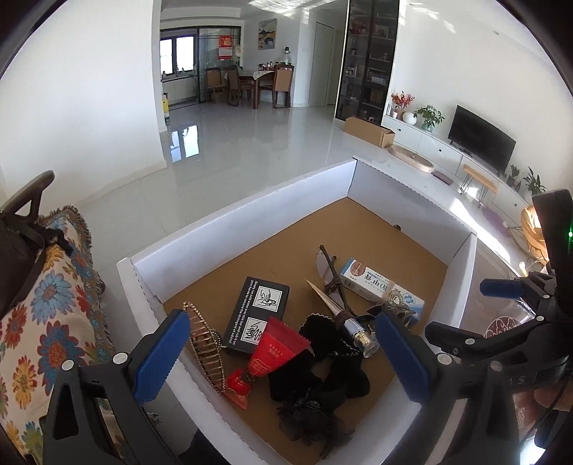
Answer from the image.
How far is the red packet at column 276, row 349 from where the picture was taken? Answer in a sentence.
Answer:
Relative to the camera, the red packet at column 276, row 349 sits at a depth of 19.4 cm.
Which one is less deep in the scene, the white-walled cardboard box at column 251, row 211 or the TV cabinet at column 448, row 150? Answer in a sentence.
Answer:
Looking at the white-walled cardboard box at column 251, row 211 and the TV cabinet at column 448, row 150, the camera sits closer to the white-walled cardboard box.
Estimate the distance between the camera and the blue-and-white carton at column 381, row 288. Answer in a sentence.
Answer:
The blue-and-white carton at column 381, row 288 sits 30.7 cm from the camera.
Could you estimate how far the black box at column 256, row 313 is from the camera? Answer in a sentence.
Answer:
Relative to the camera, the black box at column 256, row 313 sits at a depth of 25.9 cm.
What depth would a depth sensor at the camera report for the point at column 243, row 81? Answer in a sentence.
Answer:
The point at column 243, row 81 has a depth from the camera of 336.5 cm.
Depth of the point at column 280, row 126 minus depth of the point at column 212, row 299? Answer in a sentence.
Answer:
From the viewpoint, the point at column 280, row 126 is farther than the point at column 212, row 299 by approximately 236.4 cm.
